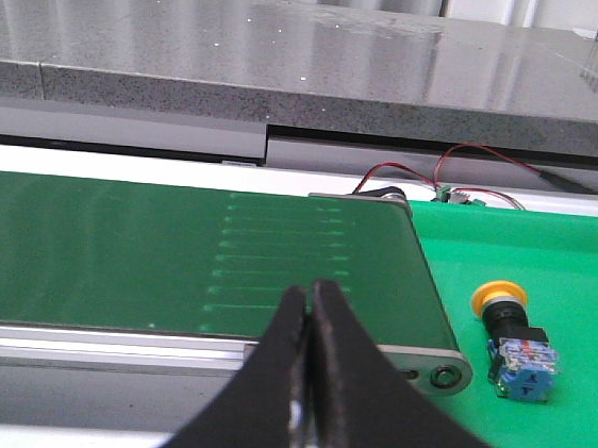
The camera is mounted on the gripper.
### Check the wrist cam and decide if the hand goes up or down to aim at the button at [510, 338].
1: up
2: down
2

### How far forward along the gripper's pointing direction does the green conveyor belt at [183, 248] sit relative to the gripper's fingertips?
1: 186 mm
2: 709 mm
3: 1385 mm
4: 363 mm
1

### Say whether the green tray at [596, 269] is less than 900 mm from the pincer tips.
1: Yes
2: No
1

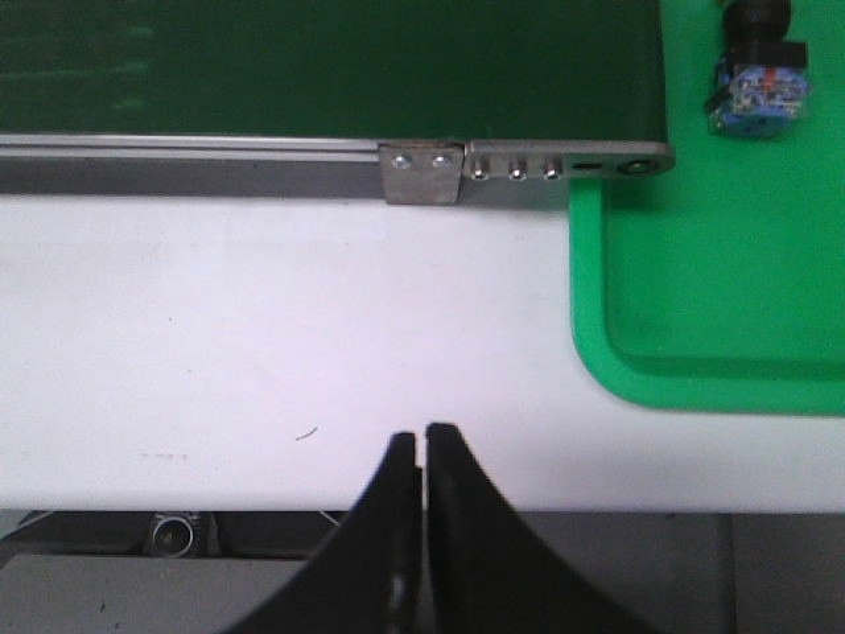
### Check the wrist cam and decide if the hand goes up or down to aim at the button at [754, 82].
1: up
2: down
1

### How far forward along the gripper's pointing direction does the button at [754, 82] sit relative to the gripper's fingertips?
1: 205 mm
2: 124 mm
1

